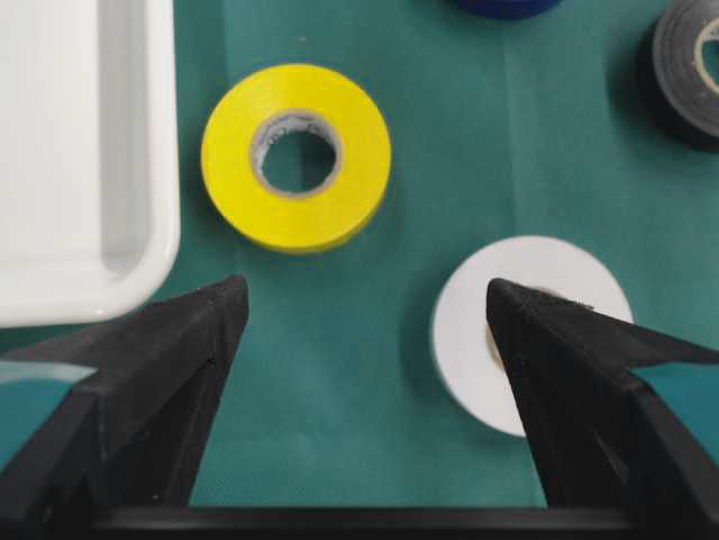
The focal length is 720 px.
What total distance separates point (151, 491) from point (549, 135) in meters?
0.232

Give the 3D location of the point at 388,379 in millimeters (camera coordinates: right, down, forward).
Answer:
(16, 45, 283)

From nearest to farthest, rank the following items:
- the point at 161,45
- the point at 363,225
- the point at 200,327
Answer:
the point at 200,327, the point at 161,45, the point at 363,225

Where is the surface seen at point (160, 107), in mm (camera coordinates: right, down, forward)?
(-66, -55, 251)

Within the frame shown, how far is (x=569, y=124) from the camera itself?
298 millimetres

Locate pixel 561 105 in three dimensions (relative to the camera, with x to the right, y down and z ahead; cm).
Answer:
(9.0, -6.7, 30.0)

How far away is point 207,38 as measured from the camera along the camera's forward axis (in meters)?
0.302

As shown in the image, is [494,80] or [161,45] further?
[494,80]

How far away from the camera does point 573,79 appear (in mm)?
301

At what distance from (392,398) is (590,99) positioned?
150mm

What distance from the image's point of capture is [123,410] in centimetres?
9.7

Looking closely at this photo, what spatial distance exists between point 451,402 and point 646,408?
0.645 feet

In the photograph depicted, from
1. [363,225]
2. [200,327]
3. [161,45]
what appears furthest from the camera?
[363,225]

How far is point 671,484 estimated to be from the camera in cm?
8.2

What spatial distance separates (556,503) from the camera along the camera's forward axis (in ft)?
0.404

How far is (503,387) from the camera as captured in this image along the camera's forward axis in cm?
26.7

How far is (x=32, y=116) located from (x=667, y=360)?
0.275 metres

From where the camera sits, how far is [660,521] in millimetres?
83

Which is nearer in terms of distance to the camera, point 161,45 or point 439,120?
point 161,45

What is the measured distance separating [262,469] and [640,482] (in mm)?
207

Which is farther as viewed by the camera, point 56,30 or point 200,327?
point 56,30

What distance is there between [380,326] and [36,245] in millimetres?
144

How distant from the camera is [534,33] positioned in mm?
304
